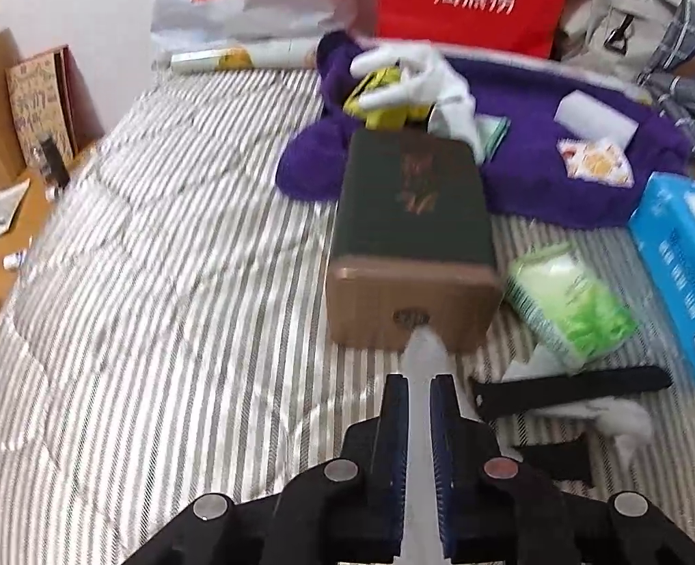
For this photo, is the dark green box near (x=410, y=216) or the spot at (x=311, y=507) closer to the camera?
Answer: The spot at (x=311, y=507).
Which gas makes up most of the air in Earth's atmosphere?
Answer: Nitrogen
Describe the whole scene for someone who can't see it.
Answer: A black two-jawed gripper reaches over a striped, quilted cover towards a dark box with a brown end. Around the box are a green packet, black strap-like items and a purple cloth with a white glove and small packets on it. A red item with white characters is partly visible at the back.
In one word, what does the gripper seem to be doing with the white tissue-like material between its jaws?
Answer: Pulling
Tell me the distance from the viewpoint to the purple towel near (x=532, y=147).
Answer: 0.338 m.
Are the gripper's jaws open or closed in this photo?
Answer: The jaws are nearly closed, with only a narrow gap between them.
